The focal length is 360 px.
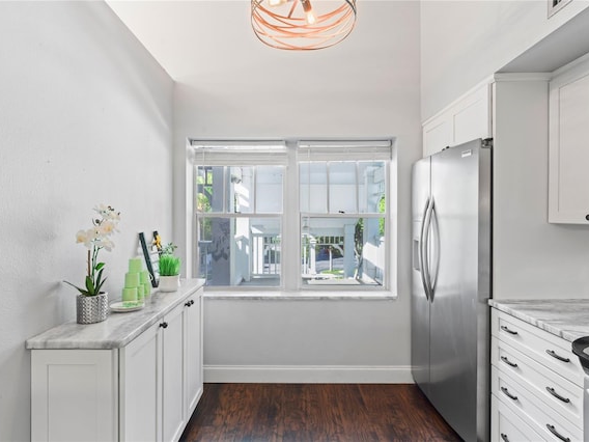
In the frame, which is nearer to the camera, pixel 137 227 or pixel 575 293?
pixel 575 293

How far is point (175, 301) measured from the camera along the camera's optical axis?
6.86ft

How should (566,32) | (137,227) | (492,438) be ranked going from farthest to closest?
1. (137,227)
2. (492,438)
3. (566,32)

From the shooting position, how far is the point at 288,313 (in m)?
3.18

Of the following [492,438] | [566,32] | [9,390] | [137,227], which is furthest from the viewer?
[137,227]

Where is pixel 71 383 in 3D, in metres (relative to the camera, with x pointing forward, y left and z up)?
(1.39, 0.87, -0.63)

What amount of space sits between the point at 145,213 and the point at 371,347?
2.20m

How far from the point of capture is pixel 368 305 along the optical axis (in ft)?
10.4

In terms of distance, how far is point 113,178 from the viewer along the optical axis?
6.84 feet

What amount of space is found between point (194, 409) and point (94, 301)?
1.41m

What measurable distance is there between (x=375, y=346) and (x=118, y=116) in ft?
8.82

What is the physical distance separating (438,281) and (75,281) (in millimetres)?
2229

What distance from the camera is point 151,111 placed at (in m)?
2.70

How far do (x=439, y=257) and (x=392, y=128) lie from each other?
1.29 m

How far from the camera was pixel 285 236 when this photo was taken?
3.37m

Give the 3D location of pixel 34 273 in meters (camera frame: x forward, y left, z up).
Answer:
(1.45, 1.06, -0.21)

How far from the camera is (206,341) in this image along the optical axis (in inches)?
125

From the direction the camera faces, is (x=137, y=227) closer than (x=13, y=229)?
No

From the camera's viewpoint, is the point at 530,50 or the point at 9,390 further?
the point at 530,50

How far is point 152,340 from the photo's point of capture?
1.77 meters

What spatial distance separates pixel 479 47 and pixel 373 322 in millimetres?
2242

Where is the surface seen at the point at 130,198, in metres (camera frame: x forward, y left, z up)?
(2.31, 1.07, 0.14)

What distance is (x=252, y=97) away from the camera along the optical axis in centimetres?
319
